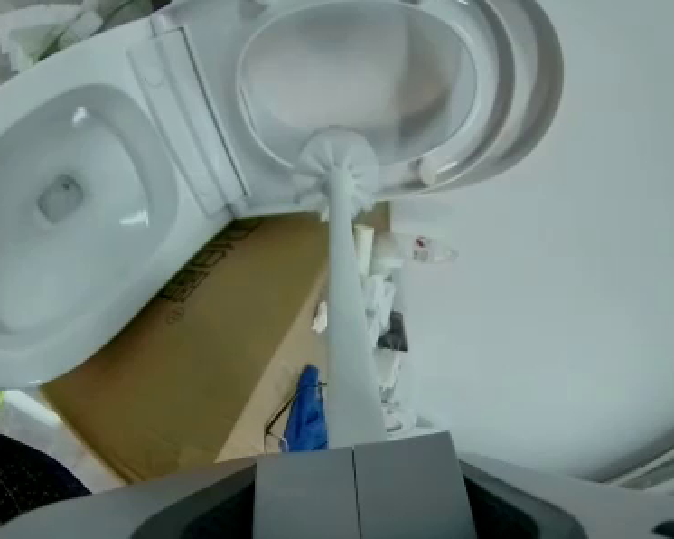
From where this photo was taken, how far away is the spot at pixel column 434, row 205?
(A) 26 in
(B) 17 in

(A) 26 in

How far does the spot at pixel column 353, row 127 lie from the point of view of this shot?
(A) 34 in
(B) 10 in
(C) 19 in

(C) 19 in

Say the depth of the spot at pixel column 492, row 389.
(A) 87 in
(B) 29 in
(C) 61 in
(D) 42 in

(D) 42 in

